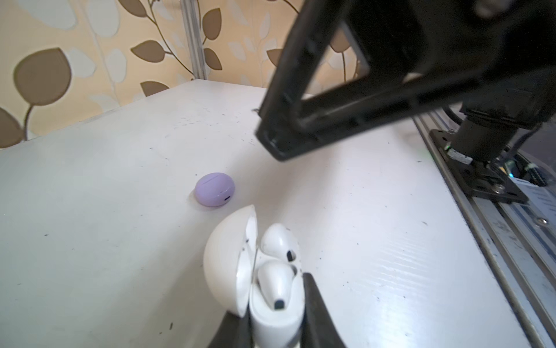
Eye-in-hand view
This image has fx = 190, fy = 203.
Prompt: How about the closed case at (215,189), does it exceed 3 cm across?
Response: yes

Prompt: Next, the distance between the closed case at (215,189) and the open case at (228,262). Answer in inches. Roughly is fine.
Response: 7 in

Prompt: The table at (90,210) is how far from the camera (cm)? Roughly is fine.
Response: 23 cm

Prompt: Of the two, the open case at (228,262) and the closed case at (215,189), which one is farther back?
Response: the closed case

